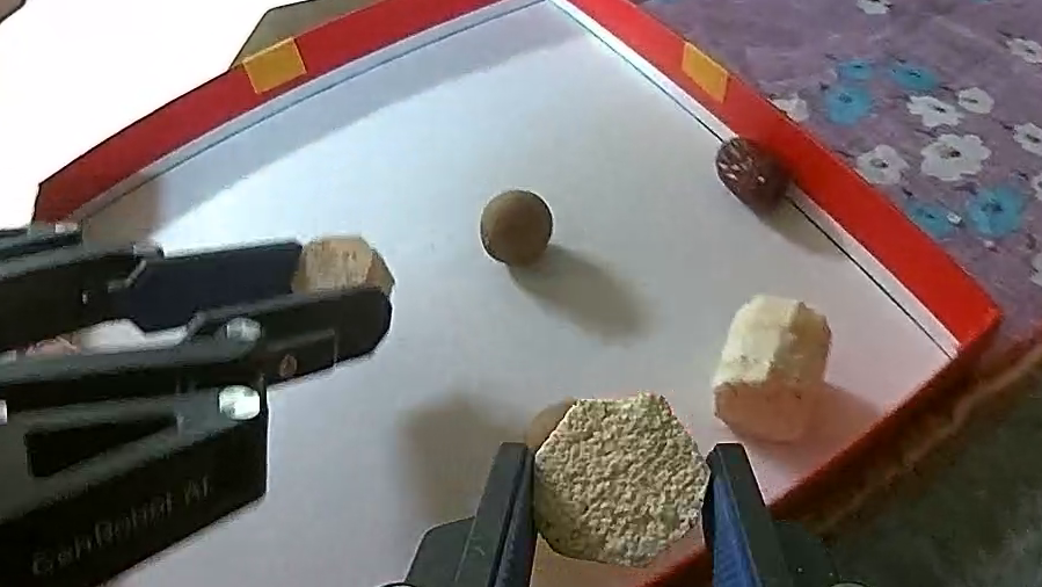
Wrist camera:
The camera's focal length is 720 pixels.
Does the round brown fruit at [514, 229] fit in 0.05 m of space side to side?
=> yes
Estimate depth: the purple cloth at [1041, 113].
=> 0.253 m
